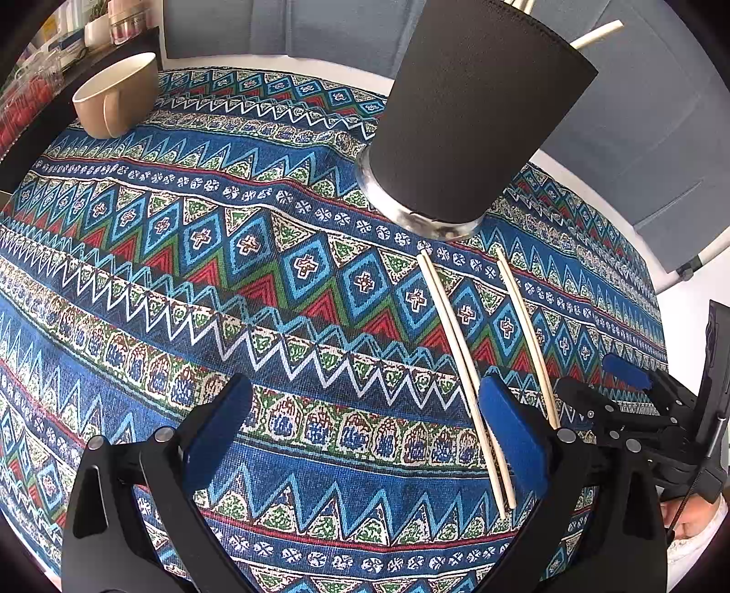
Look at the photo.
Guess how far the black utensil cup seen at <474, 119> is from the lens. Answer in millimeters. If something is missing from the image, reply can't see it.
Estimated at 116 millimetres.
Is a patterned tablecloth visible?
yes
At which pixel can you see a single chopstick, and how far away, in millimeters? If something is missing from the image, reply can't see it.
<529, 337>, 185 millimetres
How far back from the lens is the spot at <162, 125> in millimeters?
It's roughly 184 millimetres from the lens.
